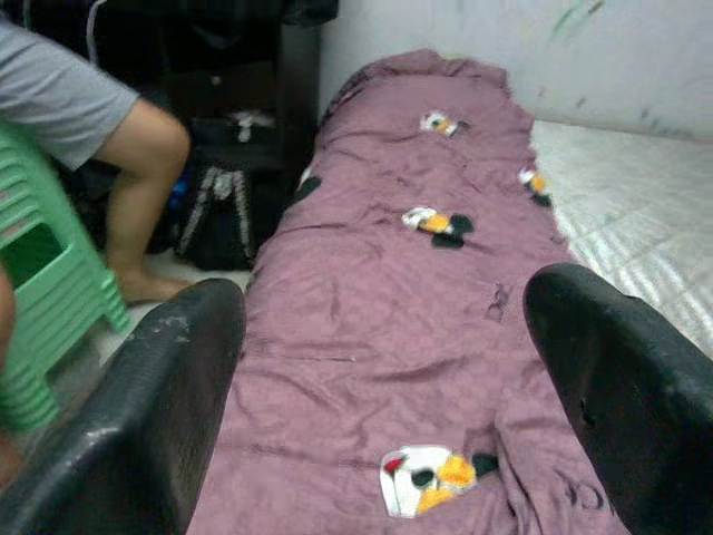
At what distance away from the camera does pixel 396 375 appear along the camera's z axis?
0.499 metres

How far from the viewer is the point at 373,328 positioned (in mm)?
567

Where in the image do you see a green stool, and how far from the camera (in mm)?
(49, 301), 845 mm

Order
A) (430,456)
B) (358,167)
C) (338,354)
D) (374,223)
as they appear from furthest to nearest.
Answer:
(358,167) > (374,223) > (338,354) > (430,456)

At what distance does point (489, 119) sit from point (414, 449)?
0.939 m

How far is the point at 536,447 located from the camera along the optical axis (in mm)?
413

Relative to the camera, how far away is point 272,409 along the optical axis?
46.2 centimetres

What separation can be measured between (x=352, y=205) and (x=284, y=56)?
44.5 centimetres

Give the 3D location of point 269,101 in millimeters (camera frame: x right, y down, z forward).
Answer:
(-216, -399, 1078)

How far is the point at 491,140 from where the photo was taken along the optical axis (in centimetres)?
107.0

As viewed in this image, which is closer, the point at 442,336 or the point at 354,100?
the point at 442,336

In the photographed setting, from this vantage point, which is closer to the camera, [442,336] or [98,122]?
[442,336]

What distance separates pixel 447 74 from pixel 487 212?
601mm

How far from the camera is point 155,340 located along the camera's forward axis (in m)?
0.067

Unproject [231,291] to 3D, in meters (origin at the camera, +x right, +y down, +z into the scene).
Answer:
(-0.027, 0.005, 0.094)

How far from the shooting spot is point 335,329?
1.846ft

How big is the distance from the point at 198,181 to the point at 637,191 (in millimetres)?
1024

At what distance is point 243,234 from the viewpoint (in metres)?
1.162
